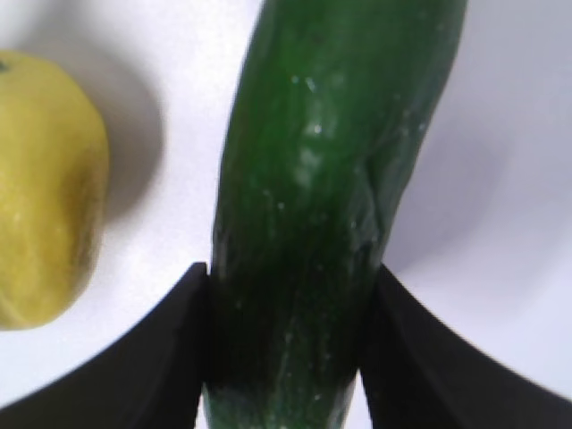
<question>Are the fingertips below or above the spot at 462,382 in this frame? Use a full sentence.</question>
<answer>In the frame, the fingertips are above the spot at 462,382.</answer>
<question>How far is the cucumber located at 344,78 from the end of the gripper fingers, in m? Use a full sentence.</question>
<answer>The distance from the fingertips to the cucumber located at 344,78 is 0.069 m.</answer>
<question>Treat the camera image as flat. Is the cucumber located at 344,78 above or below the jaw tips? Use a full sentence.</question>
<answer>The cucumber located at 344,78 appears above the jaw tips in the camera image.</answer>
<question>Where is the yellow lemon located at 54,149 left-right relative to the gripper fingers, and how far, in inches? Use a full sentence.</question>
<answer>The horizontal offset in the image from the tool tip to the yellow lemon located at 54,149 is 1.8 in to the left.</answer>
